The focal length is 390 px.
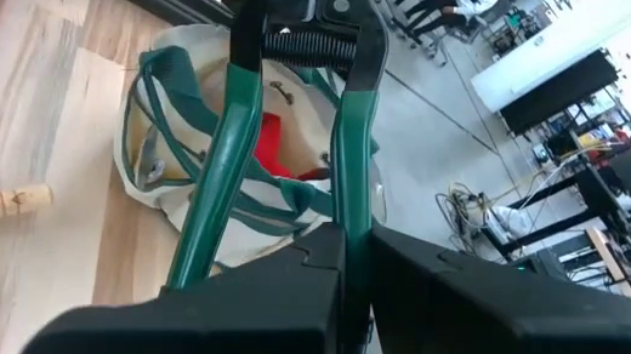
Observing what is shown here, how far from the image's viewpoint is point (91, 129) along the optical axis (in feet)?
1.08

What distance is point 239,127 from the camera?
99mm

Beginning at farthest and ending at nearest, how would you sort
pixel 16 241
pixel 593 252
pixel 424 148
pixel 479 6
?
1. pixel 479 6
2. pixel 424 148
3. pixel 593 252
4. pixel 16 241

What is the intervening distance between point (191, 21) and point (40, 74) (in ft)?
0.68

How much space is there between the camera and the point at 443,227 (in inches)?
118.36

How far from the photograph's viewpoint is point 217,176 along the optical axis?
0.10m

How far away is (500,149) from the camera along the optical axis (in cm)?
487.8

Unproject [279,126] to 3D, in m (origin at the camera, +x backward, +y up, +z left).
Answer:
(-0.338, 0.043, 0.030)

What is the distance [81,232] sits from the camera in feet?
0.94

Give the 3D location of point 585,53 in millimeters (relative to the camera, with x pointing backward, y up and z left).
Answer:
(-4282, 1360, -2984)

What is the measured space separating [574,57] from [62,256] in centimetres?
528.3

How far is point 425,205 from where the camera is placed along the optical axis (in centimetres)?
296.0

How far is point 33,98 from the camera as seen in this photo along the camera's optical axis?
0.31m

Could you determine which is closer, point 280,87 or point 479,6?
point 280,87

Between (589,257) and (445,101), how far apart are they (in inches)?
98.81

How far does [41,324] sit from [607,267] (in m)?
3.29

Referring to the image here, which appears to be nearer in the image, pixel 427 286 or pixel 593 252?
pixel 427 286
